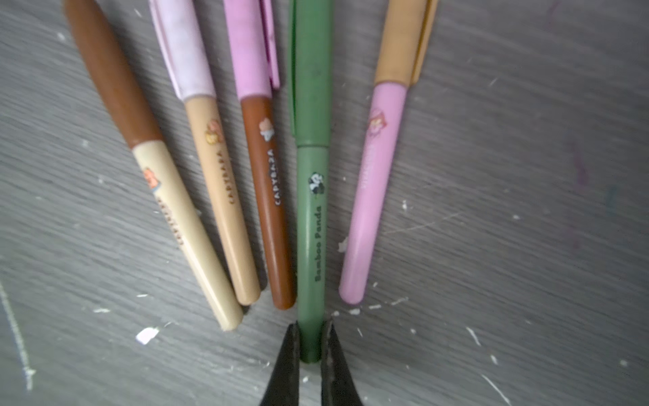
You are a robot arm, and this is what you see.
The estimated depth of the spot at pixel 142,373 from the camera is 0.112 m.
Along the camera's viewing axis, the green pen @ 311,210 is 0.081 m out.
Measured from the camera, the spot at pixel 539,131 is 0.089 m away.
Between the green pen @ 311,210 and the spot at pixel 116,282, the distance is 0.102 m.
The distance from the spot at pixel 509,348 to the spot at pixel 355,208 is 0.089 m.
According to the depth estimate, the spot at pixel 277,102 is 0.095 m from the camera.
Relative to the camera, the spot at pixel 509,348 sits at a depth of 0.098 m.
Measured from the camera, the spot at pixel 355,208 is 0.090 m away.
